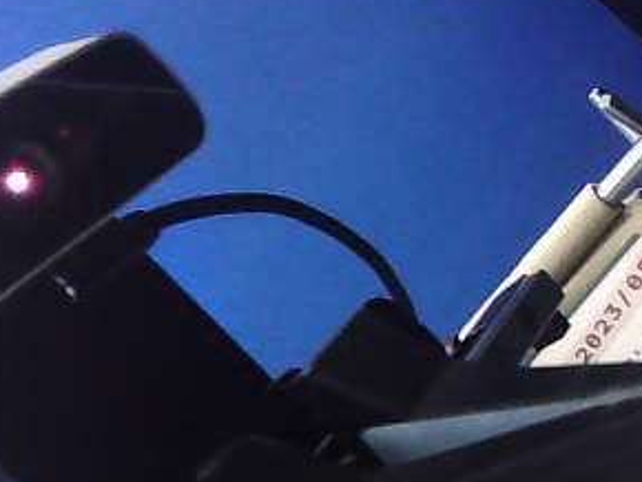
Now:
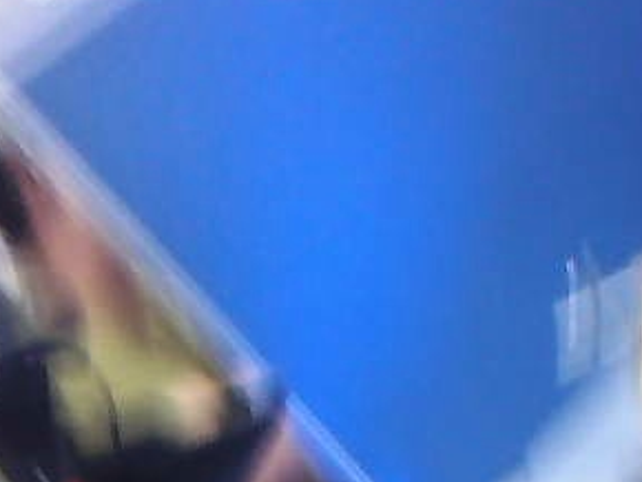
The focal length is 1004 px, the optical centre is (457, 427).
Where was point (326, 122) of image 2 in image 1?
hidden
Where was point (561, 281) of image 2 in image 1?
hidden
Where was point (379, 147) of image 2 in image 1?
hidden
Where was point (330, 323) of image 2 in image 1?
out of view
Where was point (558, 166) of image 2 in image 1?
hidden
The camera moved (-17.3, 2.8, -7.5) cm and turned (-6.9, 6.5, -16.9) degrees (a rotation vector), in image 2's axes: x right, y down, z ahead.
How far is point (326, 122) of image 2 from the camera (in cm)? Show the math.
Match in image 1: hidden, so can't triangulate
Depth by eye: about 59.2 cm
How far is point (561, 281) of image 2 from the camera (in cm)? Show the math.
Match in image 1: hidden, so can't triangulate
Depth by eye: about 64.2 cm
